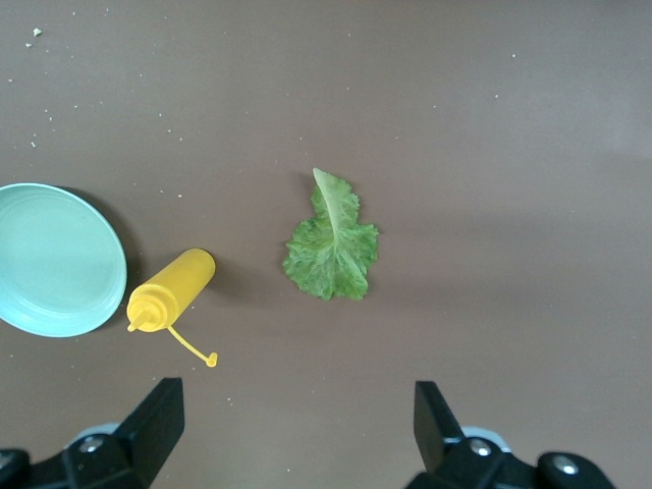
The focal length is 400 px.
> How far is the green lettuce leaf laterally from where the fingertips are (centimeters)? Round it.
right 2
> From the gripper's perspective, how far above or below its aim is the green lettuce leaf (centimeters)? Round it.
up 2
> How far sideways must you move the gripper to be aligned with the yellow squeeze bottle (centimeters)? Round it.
left 15
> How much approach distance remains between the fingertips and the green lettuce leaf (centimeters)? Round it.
32
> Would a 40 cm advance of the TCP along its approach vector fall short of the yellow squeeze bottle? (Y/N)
N
